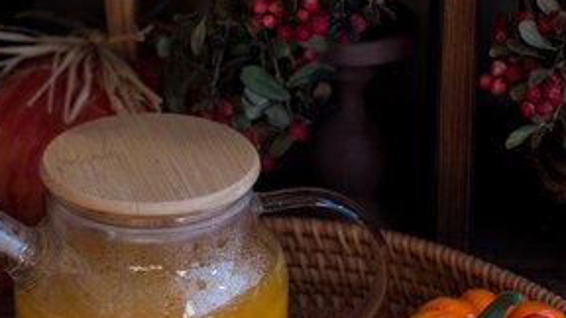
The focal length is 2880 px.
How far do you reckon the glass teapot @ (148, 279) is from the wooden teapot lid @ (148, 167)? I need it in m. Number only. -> 0.05
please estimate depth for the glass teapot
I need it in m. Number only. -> 1.25
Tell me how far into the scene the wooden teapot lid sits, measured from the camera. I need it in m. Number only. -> 1.27
